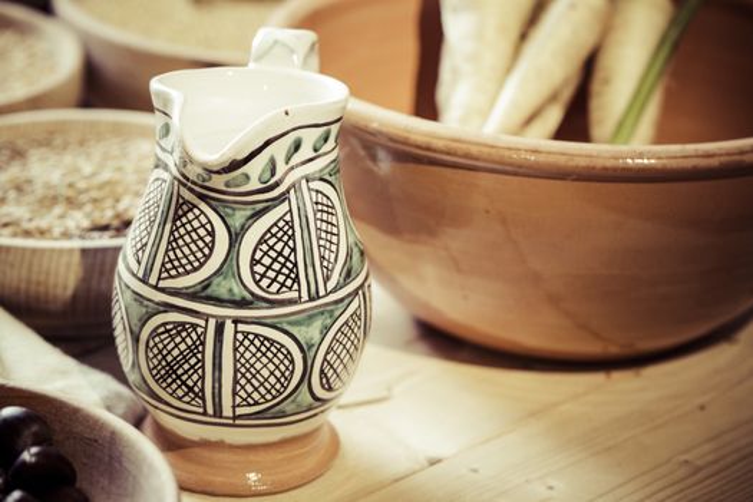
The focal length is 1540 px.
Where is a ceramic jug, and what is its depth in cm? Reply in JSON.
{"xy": [245, 257], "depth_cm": 55.2}
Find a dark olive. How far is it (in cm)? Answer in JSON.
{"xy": [42, 469], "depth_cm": 51.4}
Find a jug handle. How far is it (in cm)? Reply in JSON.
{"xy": [286, 49], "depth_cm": 59.4}
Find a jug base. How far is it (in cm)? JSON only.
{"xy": [245, 462], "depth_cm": 59.1}
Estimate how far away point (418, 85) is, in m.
0.802
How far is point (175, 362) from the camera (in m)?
0.560
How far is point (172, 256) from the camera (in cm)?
55.5
